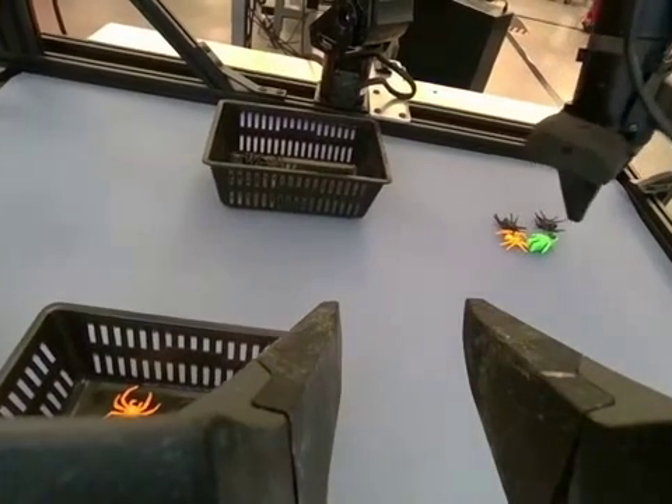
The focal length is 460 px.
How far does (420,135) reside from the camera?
552mm

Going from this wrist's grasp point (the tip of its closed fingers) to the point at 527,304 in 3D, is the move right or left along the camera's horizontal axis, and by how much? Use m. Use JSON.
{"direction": "right", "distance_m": 0.147}

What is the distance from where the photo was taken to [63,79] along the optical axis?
0.524 meters

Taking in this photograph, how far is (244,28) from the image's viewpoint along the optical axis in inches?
72.36

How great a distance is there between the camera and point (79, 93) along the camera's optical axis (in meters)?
0.508

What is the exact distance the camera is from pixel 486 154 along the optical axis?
0.558 metres

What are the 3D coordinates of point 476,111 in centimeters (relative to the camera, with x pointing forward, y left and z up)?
(62.0, -19.6, 19.5)

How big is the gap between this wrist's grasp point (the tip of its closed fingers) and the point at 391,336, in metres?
0.230

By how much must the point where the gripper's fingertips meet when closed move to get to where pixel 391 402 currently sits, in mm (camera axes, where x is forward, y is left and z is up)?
(185, -21, -80)

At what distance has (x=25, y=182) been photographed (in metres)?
0.390

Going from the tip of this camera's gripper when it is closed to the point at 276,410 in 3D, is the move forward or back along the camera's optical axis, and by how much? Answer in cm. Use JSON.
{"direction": "back", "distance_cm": 5.0}

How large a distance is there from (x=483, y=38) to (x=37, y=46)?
2.254 meters

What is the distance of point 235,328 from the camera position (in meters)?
0.253

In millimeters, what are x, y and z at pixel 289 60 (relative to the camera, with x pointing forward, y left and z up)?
(638, 65, 268)

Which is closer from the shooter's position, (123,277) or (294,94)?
(123,277)

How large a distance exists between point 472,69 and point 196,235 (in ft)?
7.854

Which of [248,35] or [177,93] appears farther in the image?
[248,35]

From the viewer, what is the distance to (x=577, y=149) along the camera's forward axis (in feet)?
1.011

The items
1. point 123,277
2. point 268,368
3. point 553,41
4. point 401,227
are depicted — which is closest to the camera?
point 268,368

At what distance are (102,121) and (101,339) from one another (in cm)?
30.6

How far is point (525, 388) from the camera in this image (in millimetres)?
74

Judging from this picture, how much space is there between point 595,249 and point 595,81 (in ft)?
0.628

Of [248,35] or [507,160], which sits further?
[248,35]

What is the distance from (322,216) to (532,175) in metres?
0.283

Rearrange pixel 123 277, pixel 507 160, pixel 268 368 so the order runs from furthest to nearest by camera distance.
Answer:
pixel 507 160, pixel 123 277, pixel 268 368

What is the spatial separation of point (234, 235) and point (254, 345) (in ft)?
0.485

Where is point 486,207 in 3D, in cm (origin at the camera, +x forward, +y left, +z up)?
(47.2, -15.9, 4.7)
